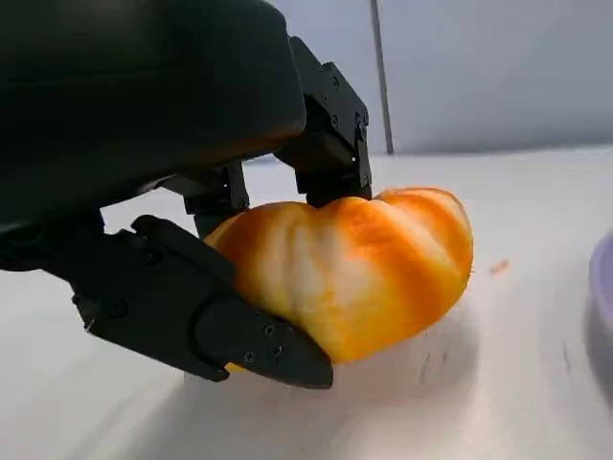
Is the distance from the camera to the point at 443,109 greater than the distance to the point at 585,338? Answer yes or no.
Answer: Yes.
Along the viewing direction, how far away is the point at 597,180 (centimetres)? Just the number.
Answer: 27.0
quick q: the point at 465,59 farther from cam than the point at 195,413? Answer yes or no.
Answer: Yes.
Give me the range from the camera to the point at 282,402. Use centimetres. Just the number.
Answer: 15.7
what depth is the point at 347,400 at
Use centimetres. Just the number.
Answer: 15.1
